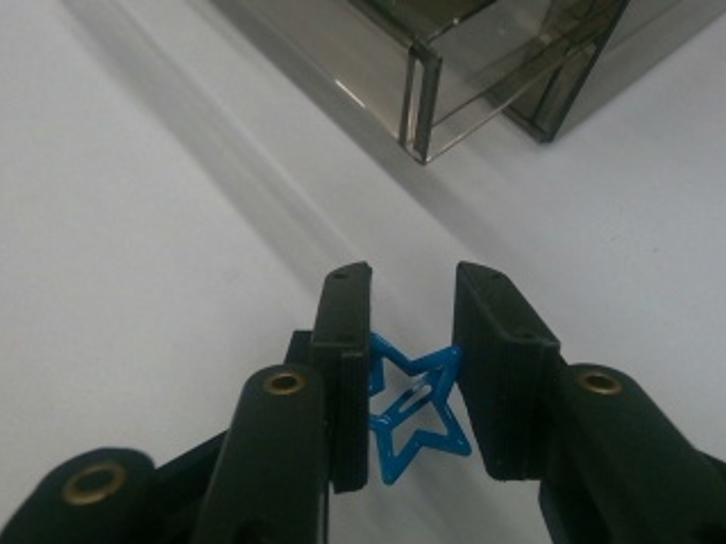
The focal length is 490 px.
I'd like the distance from the camera to pixel x=393, y=393. I need it in m.

0.100

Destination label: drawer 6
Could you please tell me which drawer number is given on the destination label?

The destination label gives drawer 6.

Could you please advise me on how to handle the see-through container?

Hold it gently by its sides and avoid knocking or dropping it, as rigid plastic can crack or scratch.

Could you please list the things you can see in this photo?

I can see a star-shaped hair clip, a pair of gripper jaws and a see-through plastic container on a pale surface.

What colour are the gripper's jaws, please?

The gripper's jaws are black.

